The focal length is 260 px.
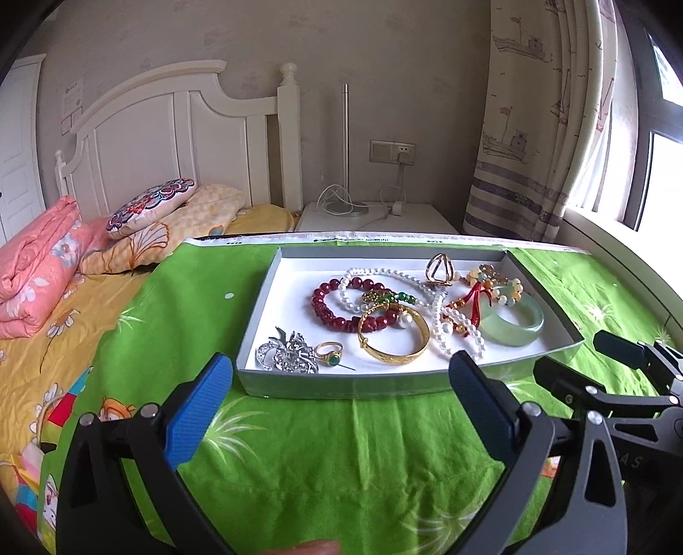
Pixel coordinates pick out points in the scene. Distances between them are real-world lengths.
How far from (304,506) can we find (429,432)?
0.091m

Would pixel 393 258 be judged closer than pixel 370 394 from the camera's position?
No

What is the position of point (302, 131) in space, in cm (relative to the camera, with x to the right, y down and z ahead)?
(-14.0, -55.8, 86.4)

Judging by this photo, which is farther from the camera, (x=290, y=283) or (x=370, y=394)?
(x=290, y=283)

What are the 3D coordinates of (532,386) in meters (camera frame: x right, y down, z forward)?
(0.160, 0.087, 0.162)

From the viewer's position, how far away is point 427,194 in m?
0.996

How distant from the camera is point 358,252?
29.6cm

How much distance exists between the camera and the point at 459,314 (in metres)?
0.218

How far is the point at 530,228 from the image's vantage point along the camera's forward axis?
24.24 inches

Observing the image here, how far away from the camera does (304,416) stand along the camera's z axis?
15.7 cm

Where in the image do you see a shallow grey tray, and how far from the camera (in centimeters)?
[342,387], 15.7 centimeters

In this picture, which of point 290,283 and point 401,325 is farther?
point 290,283

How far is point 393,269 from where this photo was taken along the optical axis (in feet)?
0.975

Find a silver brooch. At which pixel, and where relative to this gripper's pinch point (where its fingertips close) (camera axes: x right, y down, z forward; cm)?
(288, 352), offset (-3.7, 1.6, 5.1)

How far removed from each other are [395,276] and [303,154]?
0.805 m

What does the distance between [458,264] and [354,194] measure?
0.767m

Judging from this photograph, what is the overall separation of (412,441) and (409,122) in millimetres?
1016

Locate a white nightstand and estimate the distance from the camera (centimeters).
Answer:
[376, 218], 85.0 centimeters

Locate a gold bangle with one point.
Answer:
[393,342]

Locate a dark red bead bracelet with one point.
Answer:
(337, 305)

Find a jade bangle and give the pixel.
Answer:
(512, 328)

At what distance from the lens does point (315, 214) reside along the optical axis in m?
0.892

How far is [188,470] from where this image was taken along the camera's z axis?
0.367ft
